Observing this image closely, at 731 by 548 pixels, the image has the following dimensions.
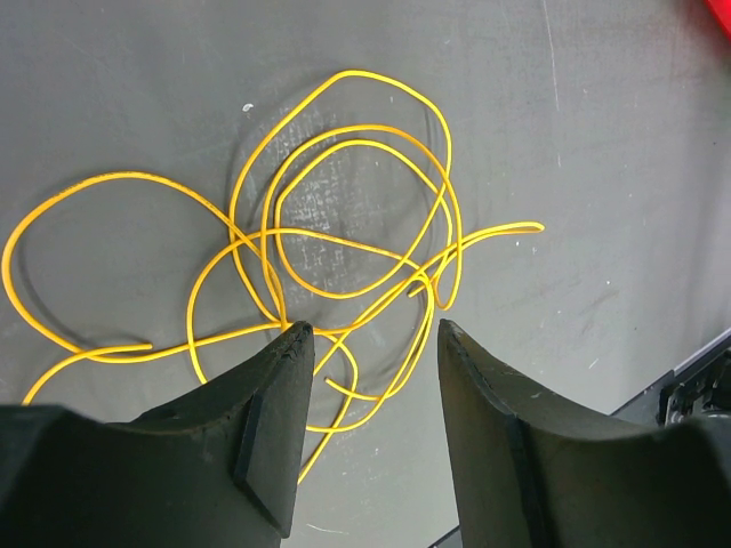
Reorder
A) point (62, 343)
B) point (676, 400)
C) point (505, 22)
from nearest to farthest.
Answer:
point (62, 343), point (505, 22), point (676, 400)

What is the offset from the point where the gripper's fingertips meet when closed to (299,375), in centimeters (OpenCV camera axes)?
(-2.0, 0.8, -2.8)

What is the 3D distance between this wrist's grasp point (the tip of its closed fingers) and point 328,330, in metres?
0.06

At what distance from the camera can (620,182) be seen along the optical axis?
300mm

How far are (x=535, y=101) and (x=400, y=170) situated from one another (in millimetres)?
94

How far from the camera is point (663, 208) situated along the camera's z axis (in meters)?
0.34

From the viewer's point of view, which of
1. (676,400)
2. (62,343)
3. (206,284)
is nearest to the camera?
(62,343)

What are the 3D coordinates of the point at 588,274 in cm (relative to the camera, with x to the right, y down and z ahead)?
(15.1, 0.0, 30.9)

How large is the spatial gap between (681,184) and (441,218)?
9.50 inches

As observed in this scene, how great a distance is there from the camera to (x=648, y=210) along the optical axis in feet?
1.08

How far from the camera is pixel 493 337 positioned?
272mm

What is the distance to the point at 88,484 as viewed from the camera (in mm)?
40

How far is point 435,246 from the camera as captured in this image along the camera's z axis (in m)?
0.23

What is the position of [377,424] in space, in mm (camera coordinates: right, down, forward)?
(3, 80, 239)

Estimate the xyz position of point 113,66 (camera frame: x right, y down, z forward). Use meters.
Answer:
(-0.080, -0.065, 0.138)

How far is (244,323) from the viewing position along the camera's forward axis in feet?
0.60

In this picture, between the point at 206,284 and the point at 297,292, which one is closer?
the point at 206,284

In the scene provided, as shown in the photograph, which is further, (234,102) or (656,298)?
(656,298)

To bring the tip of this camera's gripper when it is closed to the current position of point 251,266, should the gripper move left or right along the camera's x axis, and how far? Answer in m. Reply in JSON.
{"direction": "left", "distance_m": 0.049}

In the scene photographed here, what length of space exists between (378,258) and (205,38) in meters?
0.11

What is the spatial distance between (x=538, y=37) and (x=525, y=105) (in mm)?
34

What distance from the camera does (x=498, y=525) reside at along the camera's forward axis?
0.08m

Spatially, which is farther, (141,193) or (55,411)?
(141,193)

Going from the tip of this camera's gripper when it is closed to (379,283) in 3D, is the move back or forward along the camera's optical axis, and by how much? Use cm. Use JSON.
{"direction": "forward", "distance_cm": 5.1}

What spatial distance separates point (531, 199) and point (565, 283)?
74 millimetres

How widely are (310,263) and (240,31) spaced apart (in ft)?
0.30

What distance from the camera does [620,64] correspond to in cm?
26.8
